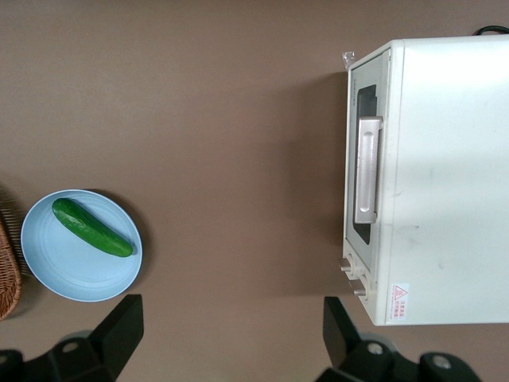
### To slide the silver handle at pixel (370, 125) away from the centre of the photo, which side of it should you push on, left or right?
left

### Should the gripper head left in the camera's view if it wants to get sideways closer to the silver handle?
no

